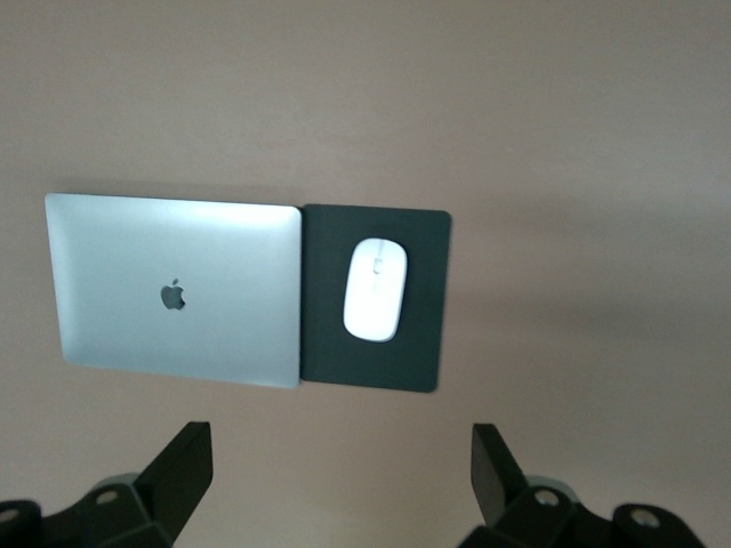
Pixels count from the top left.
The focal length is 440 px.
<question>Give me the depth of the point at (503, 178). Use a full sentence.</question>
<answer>The point at (503, 178) has a depth from the camera of 45.2 cm.</answer>
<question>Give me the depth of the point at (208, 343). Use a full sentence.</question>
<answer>The point at (208, 343) has a depth from the camera of 52.0 cm.</answer>
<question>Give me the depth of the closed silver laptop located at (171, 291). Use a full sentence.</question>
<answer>The closed silver laptop located at (171, 291) has a depth from the camera of 51.0 cm.</answer>
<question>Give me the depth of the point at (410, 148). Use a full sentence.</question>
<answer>The point at (410, 148) has a depth from the camera of 45.6 cm.</answer>
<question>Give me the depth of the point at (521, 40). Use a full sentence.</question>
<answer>The point at (521, 40) has a depth from the camera of 42.3 cm.</answer>
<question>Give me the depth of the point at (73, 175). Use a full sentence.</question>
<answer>The point at (73, 175) has a depth from the camera of 50.3 cm.</answer>
